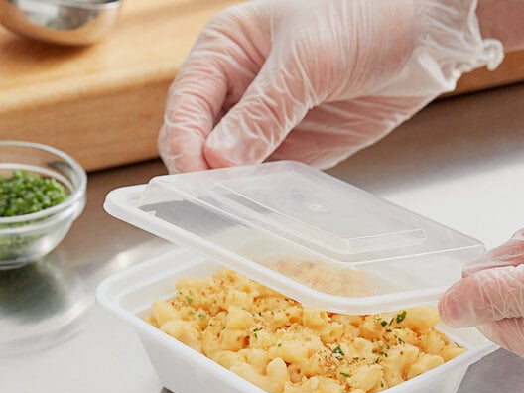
closest between the point at <74, 105> and the point at <252, 321>	point at <252, 321>
the point at <412, 37> vs the clear plastic lid @ <302, 235> depth delta (m)	0.14
sensor-to-point at <294, 258> distance (m)	0.64
